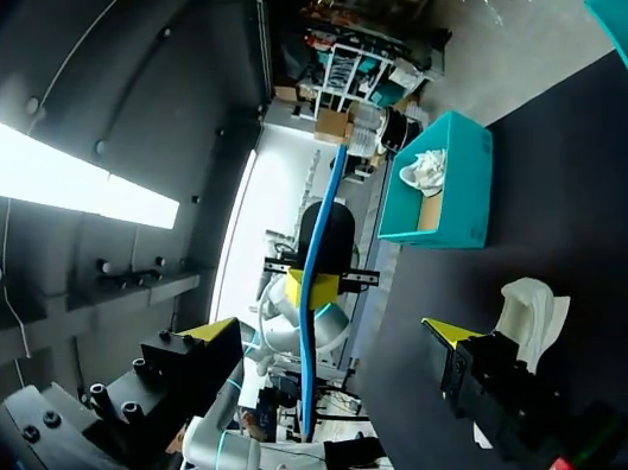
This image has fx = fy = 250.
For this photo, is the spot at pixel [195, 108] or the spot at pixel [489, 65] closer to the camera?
The spot at pixel [489, 65].
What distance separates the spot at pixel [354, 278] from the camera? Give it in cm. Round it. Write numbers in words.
Twenty-eight centimetres.
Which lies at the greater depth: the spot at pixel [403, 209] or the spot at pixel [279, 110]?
The spot at pixel [279, 110].
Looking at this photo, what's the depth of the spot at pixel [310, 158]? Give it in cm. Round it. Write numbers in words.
Four hundred ninety-five centimetres.
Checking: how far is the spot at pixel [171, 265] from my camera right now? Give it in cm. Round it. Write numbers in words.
Four hundred fifteen centimetres.
